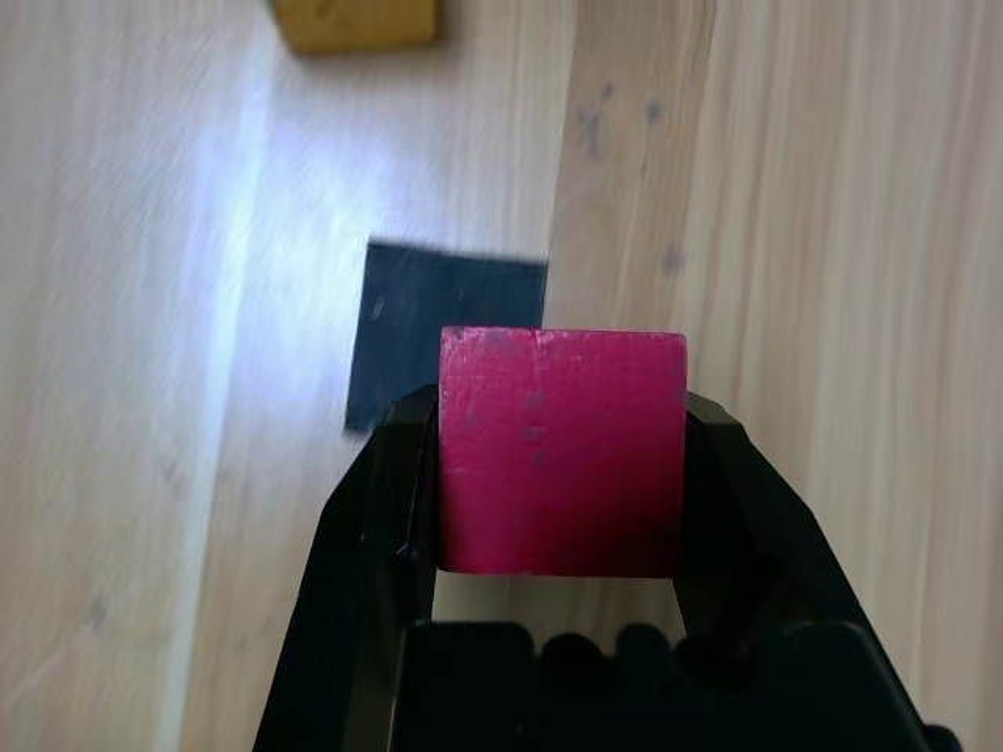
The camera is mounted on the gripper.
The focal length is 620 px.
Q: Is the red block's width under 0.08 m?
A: Yes
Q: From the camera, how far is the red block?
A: 0.095 m
